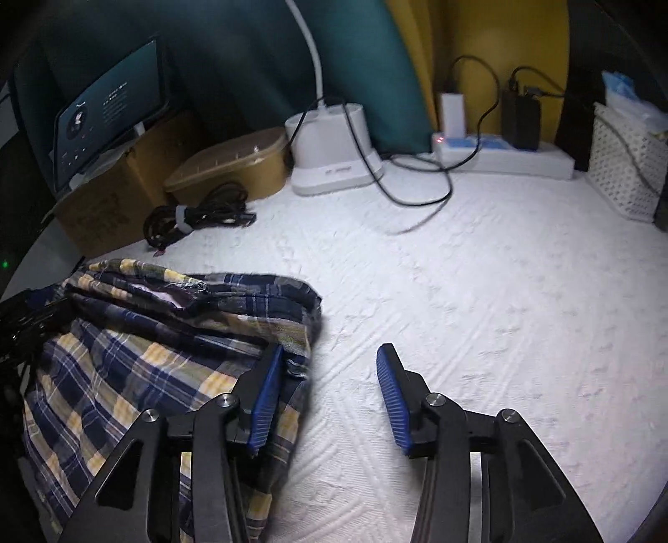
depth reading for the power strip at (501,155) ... 210 millimeters
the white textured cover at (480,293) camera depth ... 143 millimeters
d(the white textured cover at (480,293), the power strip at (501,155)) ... 186 millimeters
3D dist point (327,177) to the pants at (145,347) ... 227 millimeters
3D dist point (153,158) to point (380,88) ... 284 millimeters
